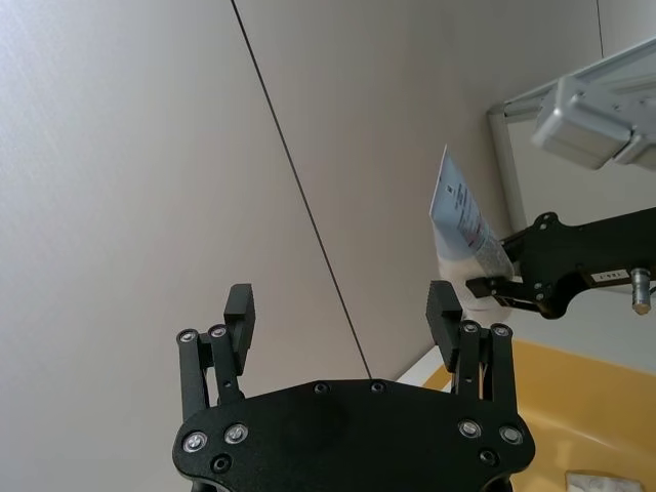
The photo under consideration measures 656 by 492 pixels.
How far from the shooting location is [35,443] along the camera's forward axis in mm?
381

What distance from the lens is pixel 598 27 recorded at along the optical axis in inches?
38.05

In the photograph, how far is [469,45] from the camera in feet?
2.29

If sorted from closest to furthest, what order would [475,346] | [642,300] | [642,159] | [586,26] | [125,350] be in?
[475,346] < [642,159] < [642,300] < [125,350] < [586,26]

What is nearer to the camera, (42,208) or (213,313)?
(42,208)

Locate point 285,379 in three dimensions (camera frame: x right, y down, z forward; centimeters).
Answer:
(-5.8, 18.4, 56.0)

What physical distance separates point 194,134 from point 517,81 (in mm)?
660

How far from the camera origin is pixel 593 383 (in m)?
0.45

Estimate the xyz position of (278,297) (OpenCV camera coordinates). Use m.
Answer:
(-0.065, 0.067, 0.538)

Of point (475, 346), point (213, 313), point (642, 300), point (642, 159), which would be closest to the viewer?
point (475, 346)

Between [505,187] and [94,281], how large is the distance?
28.32 inches

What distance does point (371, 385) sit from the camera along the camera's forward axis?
0.420ft

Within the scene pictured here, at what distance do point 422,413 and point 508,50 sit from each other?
838mm

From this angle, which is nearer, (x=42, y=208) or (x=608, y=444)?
(x=42, y=208)

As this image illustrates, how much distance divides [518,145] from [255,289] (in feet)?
1.77

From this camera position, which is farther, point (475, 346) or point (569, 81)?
point (569, 81)

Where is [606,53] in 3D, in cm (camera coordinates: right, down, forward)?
(70.8, -49.0, 101.2)

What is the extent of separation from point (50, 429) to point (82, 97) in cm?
32.4

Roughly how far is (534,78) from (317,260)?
0.63 m

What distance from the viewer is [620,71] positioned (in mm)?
718

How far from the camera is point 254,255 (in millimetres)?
511

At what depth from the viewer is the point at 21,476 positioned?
0.38m

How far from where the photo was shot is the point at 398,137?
628mm
